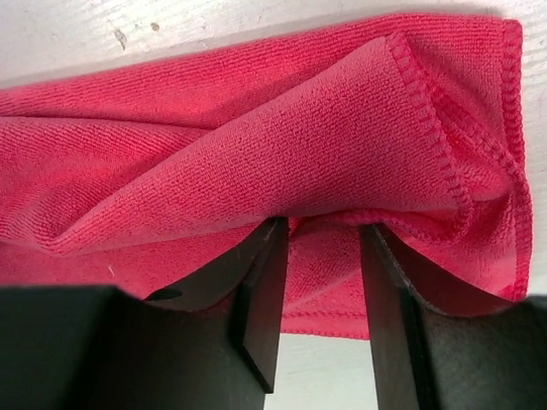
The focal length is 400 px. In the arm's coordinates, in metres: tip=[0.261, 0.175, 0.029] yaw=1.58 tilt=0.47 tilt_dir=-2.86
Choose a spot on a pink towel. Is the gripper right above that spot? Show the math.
Pink towel: at (138, 170)
Spot straight below the gripper: (323, 221)
Gap right in the picture ≈ -0.070 m
Gap up in the picture ≈ 0.018 m
Picture right, in the arm's axes = (cos(yaw), sin(yaw)) = (cos(1.58), sin(1.58)) = (-0.009, 1.000)
Picture up, in the arm's axes = (-sin(yaw), cos(yaw)) = (-1.000, -0.009)
Move = gap right × picture right + gap up × picture up = -0.070 × (-0.009, 1.000) + 0.018 × (-1.000, -0.009) = (-0.017, -0.070) m
New position = tip + move = (0.261, 0.175) + (-0.017, -0.070) = (0.244, 0.105) m
Length of the move = √((-0.017)² + (-0.070)²) = 0.072 m
Lined up (within 0.02 m)? 0.072 ≥ 0.02, so no
